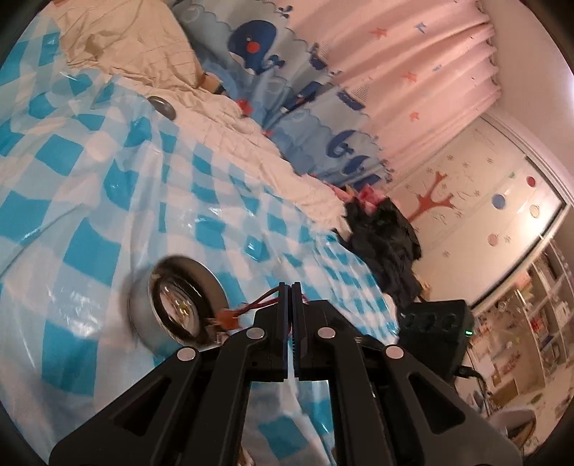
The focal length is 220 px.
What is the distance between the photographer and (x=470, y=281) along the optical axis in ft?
3.778

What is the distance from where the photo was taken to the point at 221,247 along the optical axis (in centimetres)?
34.8

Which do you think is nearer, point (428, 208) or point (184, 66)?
point (184, 66)

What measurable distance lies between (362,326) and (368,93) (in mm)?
1055

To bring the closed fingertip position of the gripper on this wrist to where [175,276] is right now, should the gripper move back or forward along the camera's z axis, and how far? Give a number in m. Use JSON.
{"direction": "forward", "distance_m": 0.086}

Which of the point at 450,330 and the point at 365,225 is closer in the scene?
the point at 450,330

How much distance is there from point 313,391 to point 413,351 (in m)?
0.172

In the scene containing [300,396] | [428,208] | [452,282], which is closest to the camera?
[300,396]

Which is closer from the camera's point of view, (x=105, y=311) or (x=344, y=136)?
(x=105, y=311)

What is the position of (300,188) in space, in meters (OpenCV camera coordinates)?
(0.066, -0.189, 0.904)

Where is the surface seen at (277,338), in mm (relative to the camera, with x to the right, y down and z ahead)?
(-3, 40, 78)

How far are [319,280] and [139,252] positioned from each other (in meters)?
0.371

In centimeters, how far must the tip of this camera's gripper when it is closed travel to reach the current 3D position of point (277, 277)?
26.3

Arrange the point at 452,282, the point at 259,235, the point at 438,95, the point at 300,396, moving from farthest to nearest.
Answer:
the point at 452,282 > the point at 438,95 > the point at 259,235 > the point at 300,396

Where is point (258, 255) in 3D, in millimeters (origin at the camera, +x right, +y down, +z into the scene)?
(-51, 42, 421)

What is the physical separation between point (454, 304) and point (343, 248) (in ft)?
2.475

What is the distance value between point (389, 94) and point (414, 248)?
925 mm

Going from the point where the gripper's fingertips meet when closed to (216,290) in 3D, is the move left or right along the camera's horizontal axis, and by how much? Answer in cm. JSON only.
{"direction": "left", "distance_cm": 7.5}

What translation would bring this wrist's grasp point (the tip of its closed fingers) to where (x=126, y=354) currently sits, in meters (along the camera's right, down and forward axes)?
(-0.139, 0.071, 0.004)

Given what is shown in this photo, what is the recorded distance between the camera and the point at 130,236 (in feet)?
0.685

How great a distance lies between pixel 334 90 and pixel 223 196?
82.6 cm

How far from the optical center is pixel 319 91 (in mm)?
877

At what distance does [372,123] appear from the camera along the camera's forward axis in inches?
41.21

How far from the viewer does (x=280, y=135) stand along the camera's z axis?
3.215 ft

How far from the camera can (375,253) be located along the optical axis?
0.949 meters

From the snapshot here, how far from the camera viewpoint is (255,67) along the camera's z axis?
743 mm

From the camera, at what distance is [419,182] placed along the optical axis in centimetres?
163.6
